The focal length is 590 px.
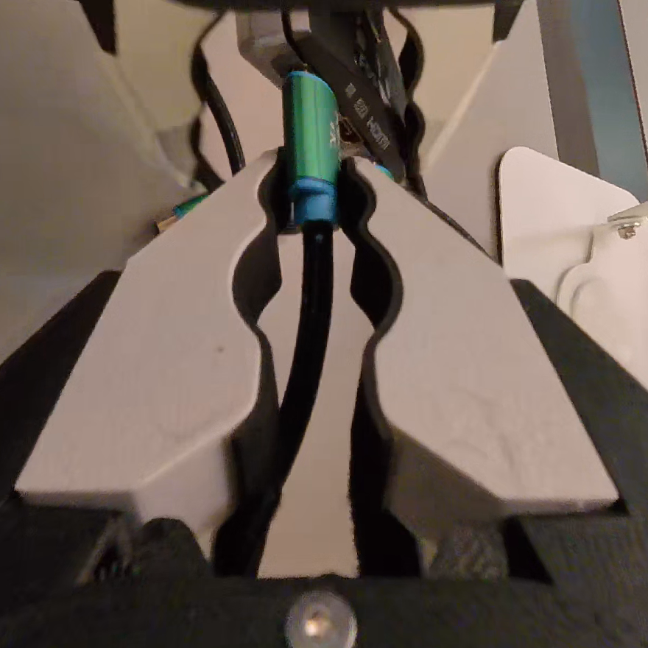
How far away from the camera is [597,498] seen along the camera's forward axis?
0.225ft

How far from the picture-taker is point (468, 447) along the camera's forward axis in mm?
73

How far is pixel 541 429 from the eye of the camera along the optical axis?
75mm

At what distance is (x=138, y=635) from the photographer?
0.178 ft

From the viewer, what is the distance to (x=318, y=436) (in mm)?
282

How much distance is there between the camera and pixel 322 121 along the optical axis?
0.121 m
